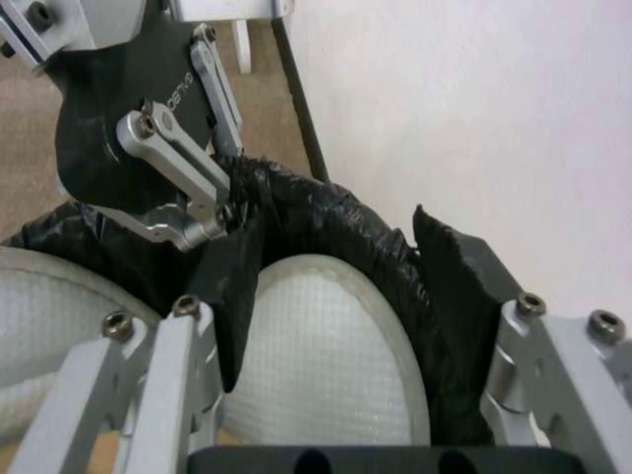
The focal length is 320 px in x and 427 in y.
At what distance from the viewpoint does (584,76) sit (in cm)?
23.2

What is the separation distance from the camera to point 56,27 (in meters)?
0.104

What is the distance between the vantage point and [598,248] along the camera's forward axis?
236 millimetres

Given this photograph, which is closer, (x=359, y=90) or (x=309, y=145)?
(x=359, y=90)

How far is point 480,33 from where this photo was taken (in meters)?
0.309

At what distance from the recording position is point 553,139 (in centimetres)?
25.7

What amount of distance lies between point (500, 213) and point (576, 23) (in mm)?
127

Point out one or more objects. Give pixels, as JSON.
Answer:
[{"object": "white slipper", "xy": [323, 342]}]

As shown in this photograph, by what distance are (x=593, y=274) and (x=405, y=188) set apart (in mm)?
235

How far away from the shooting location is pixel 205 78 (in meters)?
0.158

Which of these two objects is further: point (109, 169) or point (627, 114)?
point (627, 114)

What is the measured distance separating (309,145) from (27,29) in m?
0.644

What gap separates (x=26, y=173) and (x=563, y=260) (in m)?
0.811

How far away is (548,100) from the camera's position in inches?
10.15

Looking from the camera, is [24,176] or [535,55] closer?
[535,55]

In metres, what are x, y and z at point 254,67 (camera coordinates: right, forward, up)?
(-0.151, 0.796, 0.320)

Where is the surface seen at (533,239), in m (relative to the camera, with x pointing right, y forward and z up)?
(0.193, 0.281, -0.001)

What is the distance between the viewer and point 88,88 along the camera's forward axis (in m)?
0.111
